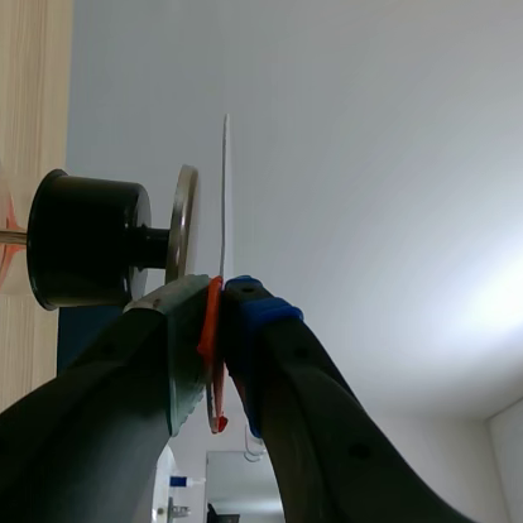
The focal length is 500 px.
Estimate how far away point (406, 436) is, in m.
2.697
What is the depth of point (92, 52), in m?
0.964
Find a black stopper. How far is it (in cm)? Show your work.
Pixel: (84, 240)
Endpoints: (111, 181), (115, 305)
Size in pixels = sqrt((115 - 111)**2 + (305 - 181)**2) = 124 px
Real size ~ 3.3 cm
Distance from the camera = focal length * real size / size in pixels = 500 * 3.3 / 124 = 13.3 cm
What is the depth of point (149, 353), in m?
0.090
